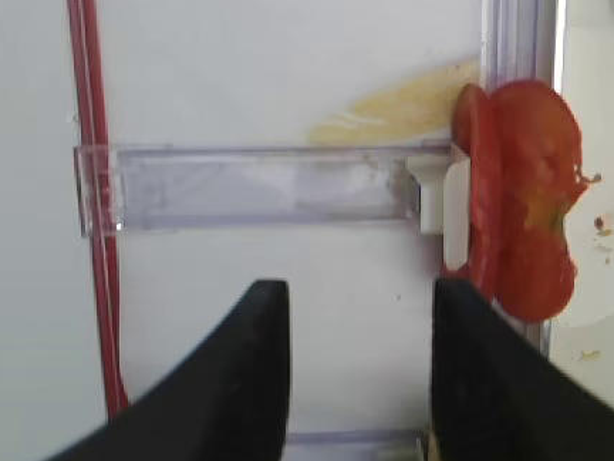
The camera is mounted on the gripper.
Euclidean the tomato slices located at 519,194–the spot at pixel 532,441 ... 19 centimeters
the tomato slices located at 519,194 camera distance ... 25 centimeters
the spot at pixel 464,37 distance to camera ... 27 centimeters
distance the spot at pixel 23,345 to the spot at pixel 211,154 ... 12 centimeters
depth order the spot at pixel 23,345 vs the spot at pixel 545,426 - farther ... the spot at pixel 23,345
the spot at pixel 532,441 depth (from camera) ... 7 centimeters
